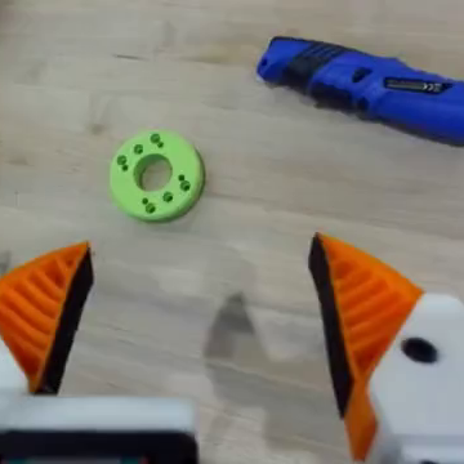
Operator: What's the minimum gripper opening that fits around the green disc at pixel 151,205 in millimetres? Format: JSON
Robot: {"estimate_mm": 91}
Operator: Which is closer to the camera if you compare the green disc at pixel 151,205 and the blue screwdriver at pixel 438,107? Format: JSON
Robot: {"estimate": "blue screwdriver"}
